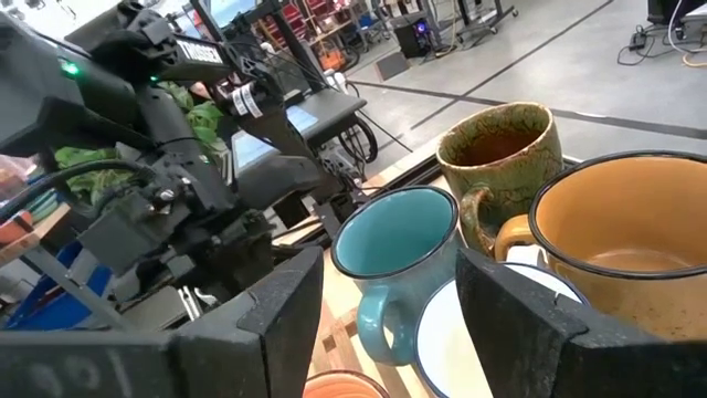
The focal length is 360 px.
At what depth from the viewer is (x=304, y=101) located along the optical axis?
1338 mm

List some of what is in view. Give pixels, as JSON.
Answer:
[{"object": "white mug", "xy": [464, 343]}]

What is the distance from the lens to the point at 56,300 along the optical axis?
6.434ft

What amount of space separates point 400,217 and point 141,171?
213 mm

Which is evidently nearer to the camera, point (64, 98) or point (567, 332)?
point (567, 332)

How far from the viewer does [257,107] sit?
0.53m

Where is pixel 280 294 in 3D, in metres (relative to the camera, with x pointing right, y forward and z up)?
(-0.016, 0.074, -0.019)

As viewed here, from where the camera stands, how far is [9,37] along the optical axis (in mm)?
191

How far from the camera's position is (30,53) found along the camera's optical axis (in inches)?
7.53

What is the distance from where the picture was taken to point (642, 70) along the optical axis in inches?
92.23

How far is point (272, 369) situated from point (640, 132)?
243.3 cm

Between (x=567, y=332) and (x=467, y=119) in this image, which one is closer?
(x=567, y=332)

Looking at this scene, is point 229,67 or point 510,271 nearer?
point 510,271

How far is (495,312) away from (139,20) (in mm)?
322

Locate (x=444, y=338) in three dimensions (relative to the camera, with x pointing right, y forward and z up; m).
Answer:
(0.046, 0.185, -0.072)

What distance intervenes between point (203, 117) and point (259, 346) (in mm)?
499

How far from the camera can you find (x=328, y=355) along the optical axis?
34.8 cm

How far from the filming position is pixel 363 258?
328 mm
